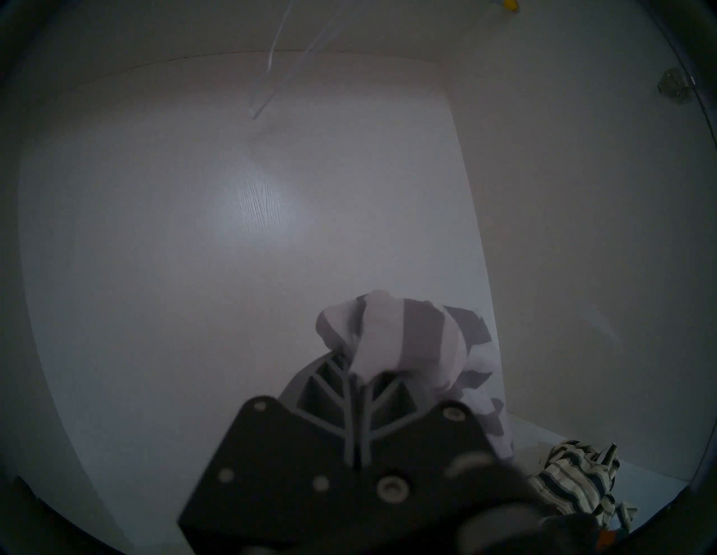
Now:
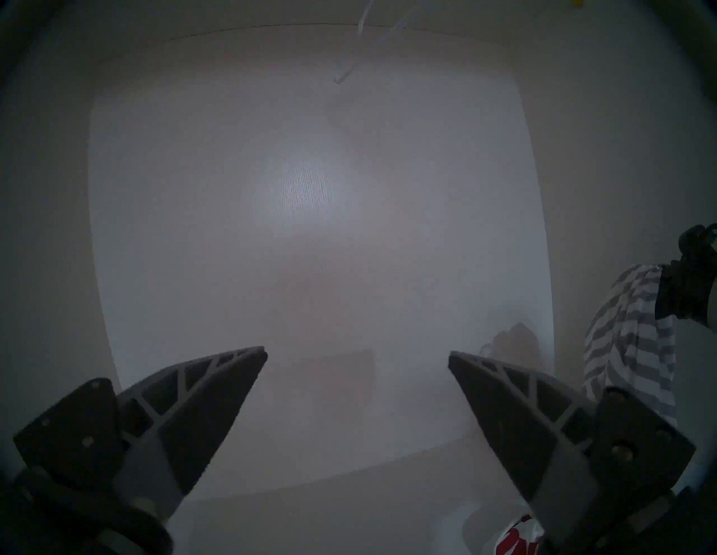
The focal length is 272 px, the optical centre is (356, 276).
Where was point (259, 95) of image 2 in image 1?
[177, 132]
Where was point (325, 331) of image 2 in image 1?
[261, 374]
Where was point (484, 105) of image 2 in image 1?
[414, 127]
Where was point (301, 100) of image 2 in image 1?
[221, 134]
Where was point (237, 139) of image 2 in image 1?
[154, 181]
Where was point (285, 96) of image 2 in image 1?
[204, 132]
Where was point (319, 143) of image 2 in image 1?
[242, 178]
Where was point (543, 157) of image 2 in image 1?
[476, 175]
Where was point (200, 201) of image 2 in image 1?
[119, 249]
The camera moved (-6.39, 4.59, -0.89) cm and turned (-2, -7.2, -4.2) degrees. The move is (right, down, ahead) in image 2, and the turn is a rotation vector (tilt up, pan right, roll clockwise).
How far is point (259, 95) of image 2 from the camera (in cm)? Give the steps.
Same point in image 1: (177, 132)
Lens distortion: too large to triangulate
Depth ≈ 47.6 cm
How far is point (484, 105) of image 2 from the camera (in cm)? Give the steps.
Same point in image 1: (414, 127)
Lens distortion: too large to triangulate
Depth ≈ 58.2 cm
